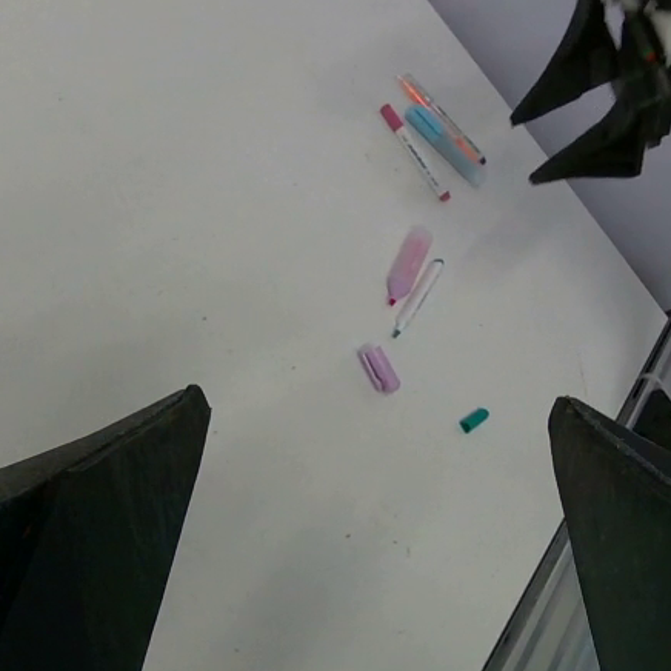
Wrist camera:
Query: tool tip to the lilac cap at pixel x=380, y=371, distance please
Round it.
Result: 36 cm away.
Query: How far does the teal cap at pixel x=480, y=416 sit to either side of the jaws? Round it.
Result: 8 cm right, roughly.
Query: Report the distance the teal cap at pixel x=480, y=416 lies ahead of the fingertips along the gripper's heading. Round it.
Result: 22 cm.
